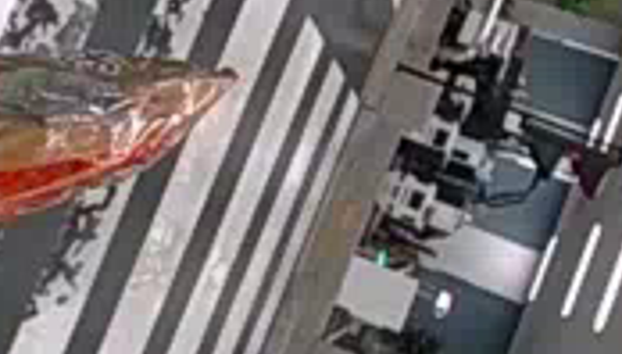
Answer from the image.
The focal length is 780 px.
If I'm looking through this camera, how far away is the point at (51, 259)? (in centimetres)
Close to 246.2 cm.
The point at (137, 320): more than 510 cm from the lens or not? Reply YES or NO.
NO.
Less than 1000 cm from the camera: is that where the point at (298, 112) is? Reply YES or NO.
YES.
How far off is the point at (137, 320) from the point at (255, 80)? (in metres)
I get 1.240 m.
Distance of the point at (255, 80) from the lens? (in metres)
Around 3.709 m.
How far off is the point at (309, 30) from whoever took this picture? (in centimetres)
Roughly 427.7 cm.
